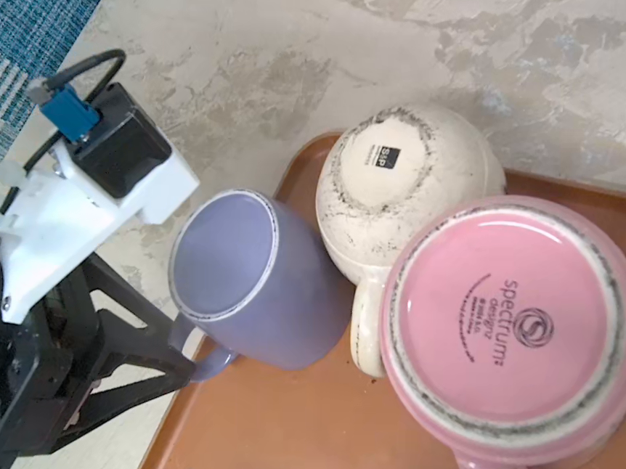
1. Put a dot at the midpoint of the pink mug at 508,314 and the cream mug at 403,163: is the pink mug at 508,314 to the dot's left or right?
A: right B: left
A
2. With x increasing toward the image's left edge, which of the pink mug at 508,314 or the cream mug at 403,163 has the larger x?
A: the cream mug B: the pink mug
A
